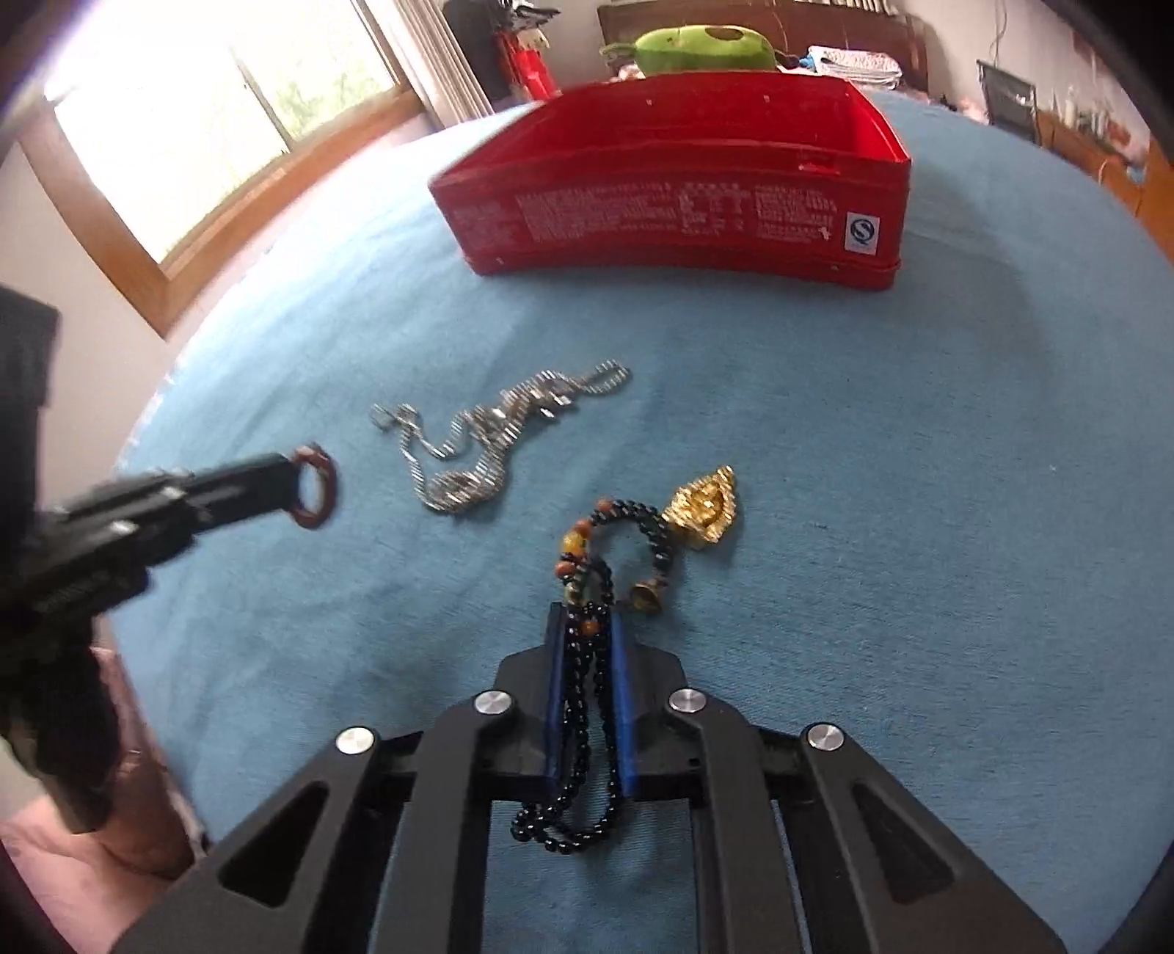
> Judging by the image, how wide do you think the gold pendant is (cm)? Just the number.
2.4
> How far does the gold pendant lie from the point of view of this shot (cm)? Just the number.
13.7
